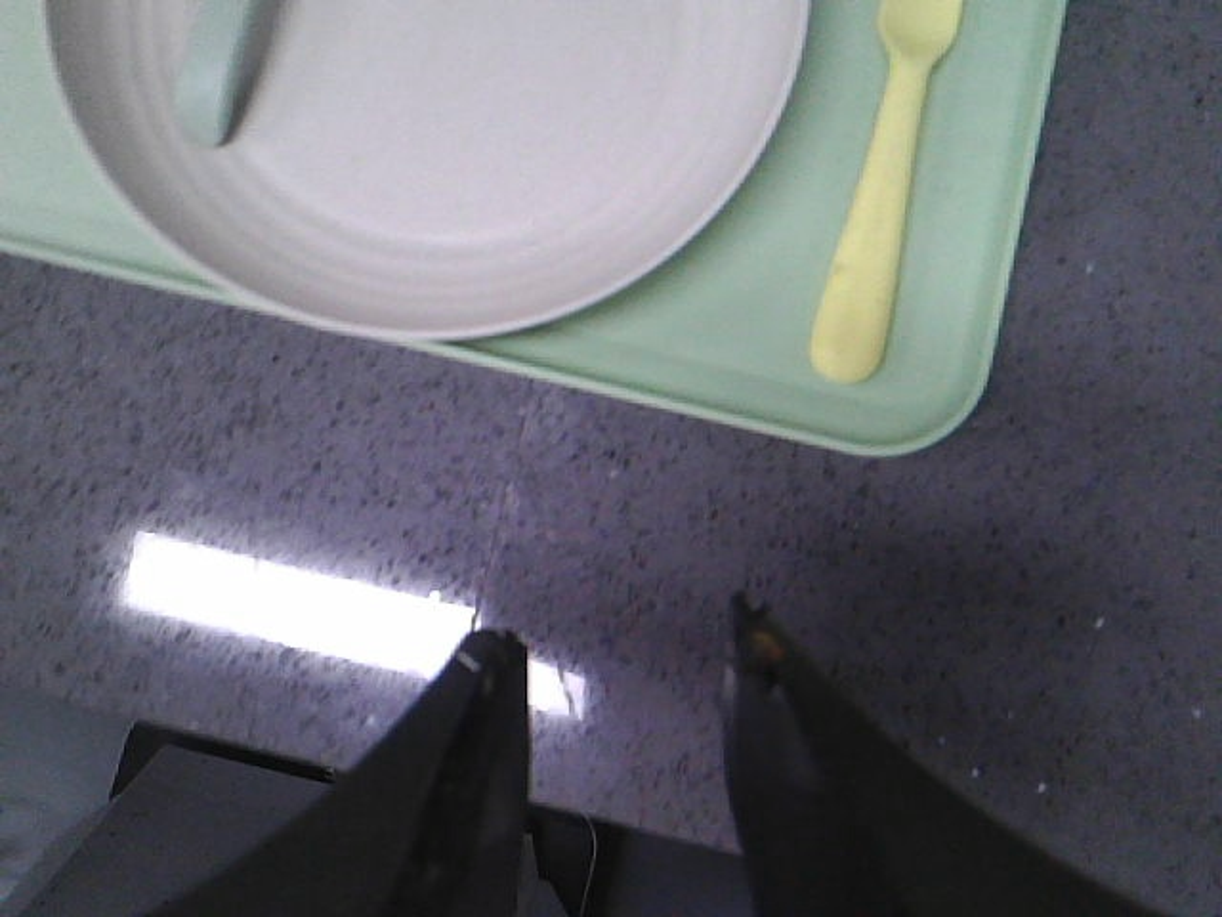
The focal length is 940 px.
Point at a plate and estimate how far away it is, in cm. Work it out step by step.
Pixel: (443, 167)
Edge pixels: (102, 170), (749, 170)
Size in pixels = 749 - 102 = 647 px
Actual size ≈ 18.7 cm
Distance from the camera = focal length · actual size / size in pixels = 940 · 18.7 / 647 = 27.2 cm
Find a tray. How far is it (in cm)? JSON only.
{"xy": [707, 335], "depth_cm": 29.7}
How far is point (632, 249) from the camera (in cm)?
28.2
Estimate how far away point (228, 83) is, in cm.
29.5
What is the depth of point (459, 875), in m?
0.08
